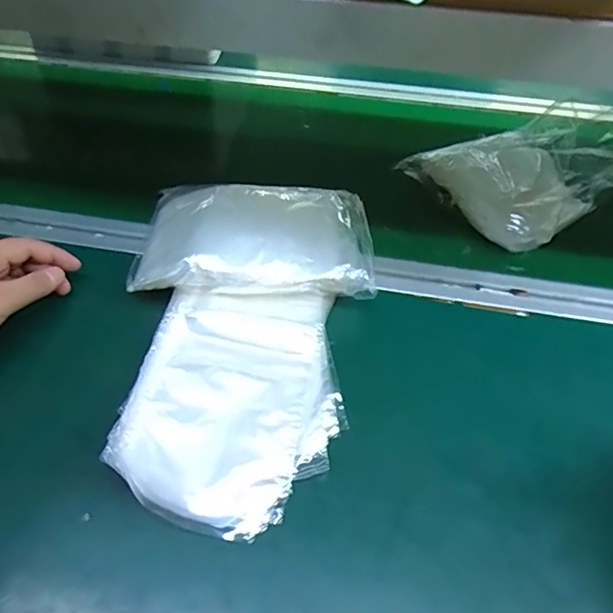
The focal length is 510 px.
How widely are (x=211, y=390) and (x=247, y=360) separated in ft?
0.119

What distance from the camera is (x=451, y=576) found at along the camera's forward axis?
317 millimetres

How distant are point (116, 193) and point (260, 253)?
0.472 m

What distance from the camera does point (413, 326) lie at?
1.408 feet

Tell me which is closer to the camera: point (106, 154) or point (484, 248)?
point (484, 248)

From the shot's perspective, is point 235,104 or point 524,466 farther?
point 235,104

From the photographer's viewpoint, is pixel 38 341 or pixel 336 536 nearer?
pixel 336 536

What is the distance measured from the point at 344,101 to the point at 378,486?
570 mm

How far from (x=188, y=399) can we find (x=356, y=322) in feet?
0.495

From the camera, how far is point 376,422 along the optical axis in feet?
1.216

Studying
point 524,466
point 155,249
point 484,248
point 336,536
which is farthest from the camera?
point 484,248

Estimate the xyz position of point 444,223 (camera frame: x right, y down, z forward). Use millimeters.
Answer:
(143, -87, 539)

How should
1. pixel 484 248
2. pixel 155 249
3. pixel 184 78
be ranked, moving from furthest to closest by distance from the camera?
pixel 184 78 → pixel 484 248 → pixel 155 249

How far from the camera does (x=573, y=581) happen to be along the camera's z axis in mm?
322

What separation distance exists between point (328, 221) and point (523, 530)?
0.274m

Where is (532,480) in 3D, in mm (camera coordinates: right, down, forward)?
(149, 114, 350)

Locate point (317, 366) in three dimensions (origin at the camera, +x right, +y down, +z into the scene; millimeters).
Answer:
(8, 45, 387)

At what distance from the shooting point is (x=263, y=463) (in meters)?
0.336

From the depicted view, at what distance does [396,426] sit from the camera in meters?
0.370

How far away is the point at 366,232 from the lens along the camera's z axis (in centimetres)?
45.9

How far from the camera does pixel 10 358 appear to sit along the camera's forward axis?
1.255 ft

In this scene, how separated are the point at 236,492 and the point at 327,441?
70 millimetres

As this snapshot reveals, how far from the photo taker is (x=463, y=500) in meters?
0.340
